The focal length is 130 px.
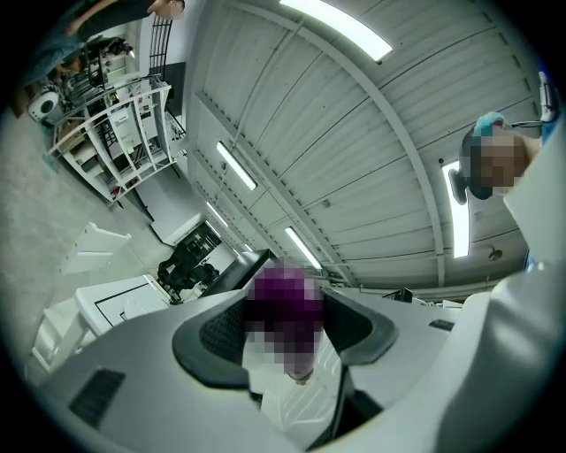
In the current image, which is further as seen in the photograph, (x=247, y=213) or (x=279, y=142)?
(x=247, y=213)

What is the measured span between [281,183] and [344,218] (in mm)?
1291

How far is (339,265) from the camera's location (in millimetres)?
2807

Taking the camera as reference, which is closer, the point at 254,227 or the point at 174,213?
the point at 254,227

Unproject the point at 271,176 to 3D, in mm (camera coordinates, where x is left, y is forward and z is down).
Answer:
(228, 2366, -881)

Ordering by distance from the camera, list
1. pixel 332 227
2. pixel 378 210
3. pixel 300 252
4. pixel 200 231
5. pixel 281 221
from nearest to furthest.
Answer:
pixel 378 210
pixel 332 227
pixel 281 221
pixel 300 252
pixel 200 231

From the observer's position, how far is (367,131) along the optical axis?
1171mm

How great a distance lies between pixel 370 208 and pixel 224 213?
16.036 ft

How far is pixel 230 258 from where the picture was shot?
563.8 cm

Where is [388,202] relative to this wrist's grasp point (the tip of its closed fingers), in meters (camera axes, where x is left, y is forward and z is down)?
(-1.388, 1.410, -0.354)

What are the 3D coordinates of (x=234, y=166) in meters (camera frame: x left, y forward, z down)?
(0.917, 2.283, -1.070)

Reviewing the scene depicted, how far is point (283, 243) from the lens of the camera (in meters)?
3.96

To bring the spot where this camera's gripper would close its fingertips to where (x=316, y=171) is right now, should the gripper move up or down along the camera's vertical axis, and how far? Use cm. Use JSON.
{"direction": "up", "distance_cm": 85.5}

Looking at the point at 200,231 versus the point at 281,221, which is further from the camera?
the point at 200,231

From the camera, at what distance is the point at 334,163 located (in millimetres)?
1657

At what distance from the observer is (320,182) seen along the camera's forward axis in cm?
198.3

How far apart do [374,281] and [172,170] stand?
822.1 centimetres

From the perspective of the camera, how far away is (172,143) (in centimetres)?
262.1

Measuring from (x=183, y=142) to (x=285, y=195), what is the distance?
11.122 ft

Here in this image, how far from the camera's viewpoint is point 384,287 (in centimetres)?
252.2

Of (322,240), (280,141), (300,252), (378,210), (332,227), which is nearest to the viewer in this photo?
(378,210)

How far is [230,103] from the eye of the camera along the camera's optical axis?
1839mm

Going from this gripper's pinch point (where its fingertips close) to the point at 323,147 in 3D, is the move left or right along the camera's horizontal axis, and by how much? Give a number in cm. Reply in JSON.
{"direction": "right", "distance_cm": 50.8}

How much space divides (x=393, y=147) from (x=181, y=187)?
266.95 inches

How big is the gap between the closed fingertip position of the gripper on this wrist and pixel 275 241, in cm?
411.1

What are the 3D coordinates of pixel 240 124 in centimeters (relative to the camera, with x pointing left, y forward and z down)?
(78.8, 199.6, -178.7)

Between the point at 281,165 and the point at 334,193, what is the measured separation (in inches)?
39.76
